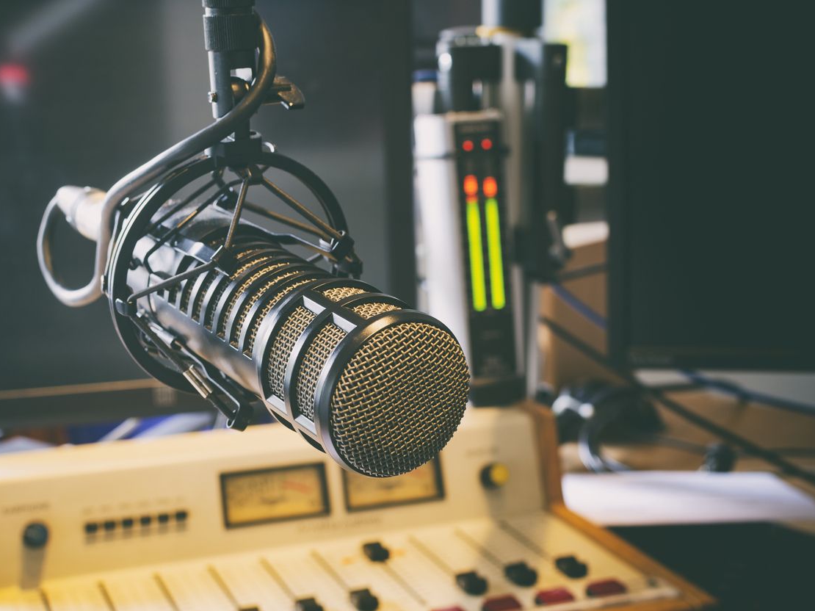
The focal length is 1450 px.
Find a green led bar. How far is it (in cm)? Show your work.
Pixel: (476, 254)
Edges: (471, 197), (479, 311)
Apparent size = √((479 - 471)² + (311 - 197)²) = 114 px
Real size ≈ 9.2 cm
Distance = focal length · real size / apparent size = 1450 · 9.2 / 114 = 117.0 cm
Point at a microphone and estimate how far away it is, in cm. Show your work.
Pixel: (281, 335)
Edges: (59, 207), (456, 429)
Apparent size = √((456 - 59)² + (429 - 207)²) = 455 px
Real size ≈ 19.8 cm
Distance = focal length · real size / apparent size = 1450 · 19.8 / 455 = 63.1 cm
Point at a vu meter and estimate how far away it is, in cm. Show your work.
Pixel: (471, 246)
Edges: (451, 113), (493, 404)
Apparent size = √((493 - 451)² + (404 - 113)²) = 294 px
Real size ≈ 23.9 cm
Distance = focal length · real size / apparent size = 1450 · 23.9 / 294 = 117.9 cm
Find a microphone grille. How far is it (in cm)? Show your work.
Pixel: (399, 399)
Edges: (356, 468), (443, 331)
Apparent size = √((443 - 356)² + (468 - 331)²) = 162 px
Real size ≈ 6.7 cm
Distance = focal length · real size / apparent size = 1450 · 6.7 / 162 = 60.0 cm
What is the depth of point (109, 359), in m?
1.134
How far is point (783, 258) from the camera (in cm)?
116.0
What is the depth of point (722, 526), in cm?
119.8
